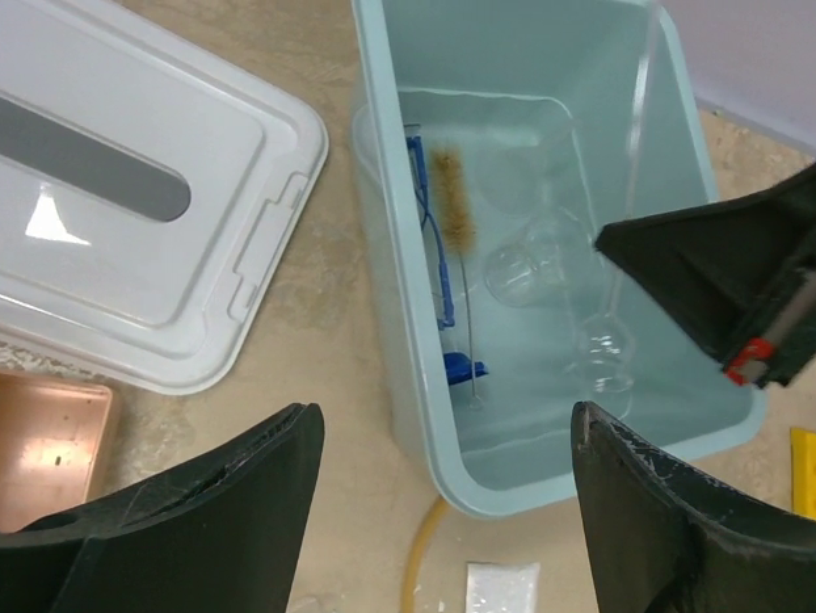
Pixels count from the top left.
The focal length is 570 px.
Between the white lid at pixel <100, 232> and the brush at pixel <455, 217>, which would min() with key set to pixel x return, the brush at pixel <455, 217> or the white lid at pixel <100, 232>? the white lid
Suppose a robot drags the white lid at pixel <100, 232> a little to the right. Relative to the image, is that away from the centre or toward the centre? toward the centre
